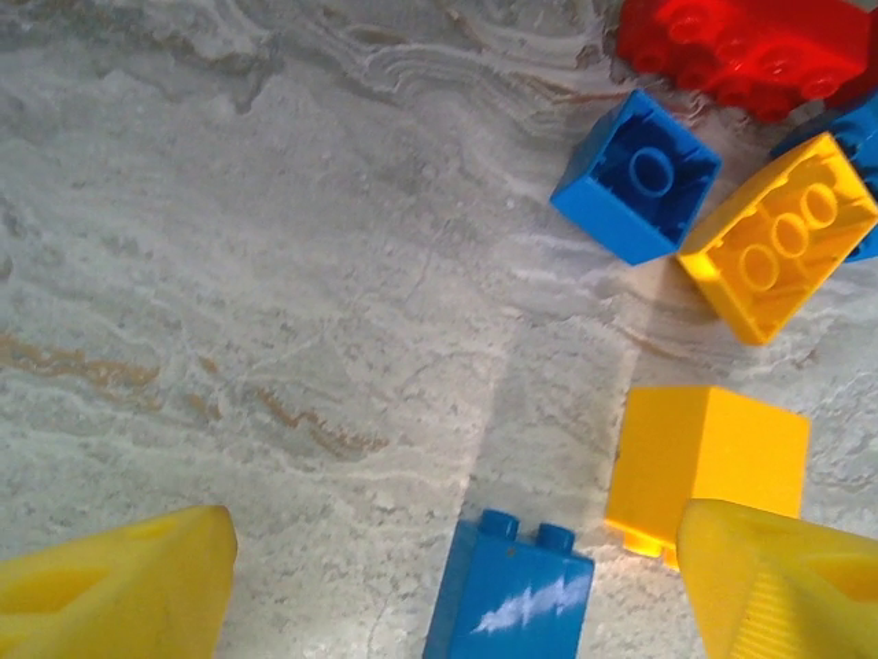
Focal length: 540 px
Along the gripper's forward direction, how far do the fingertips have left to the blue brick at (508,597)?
0.015 m
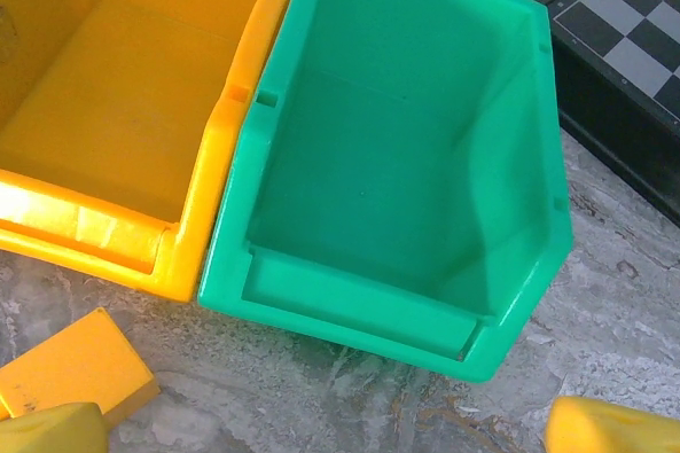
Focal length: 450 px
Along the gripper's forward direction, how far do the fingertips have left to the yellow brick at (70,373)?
0.044 m
